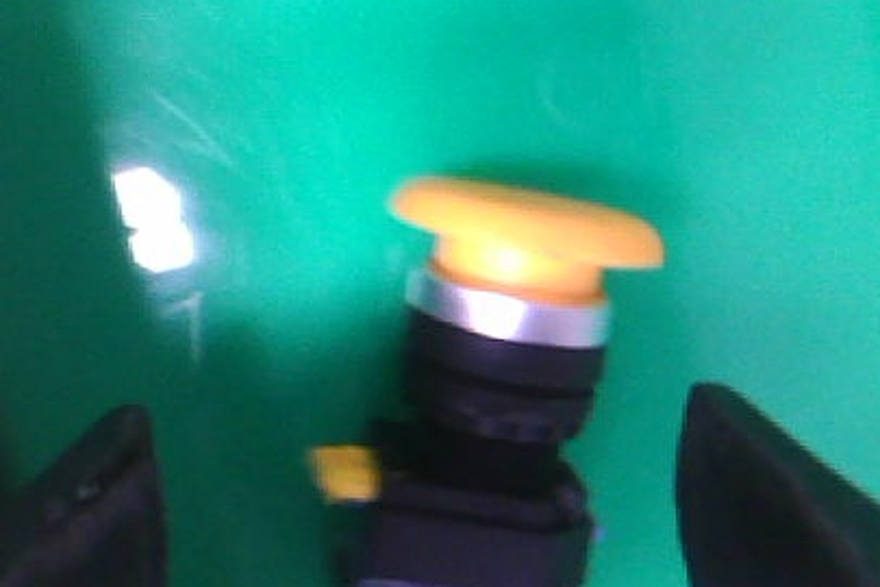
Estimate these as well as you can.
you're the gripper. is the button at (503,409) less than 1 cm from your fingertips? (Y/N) N
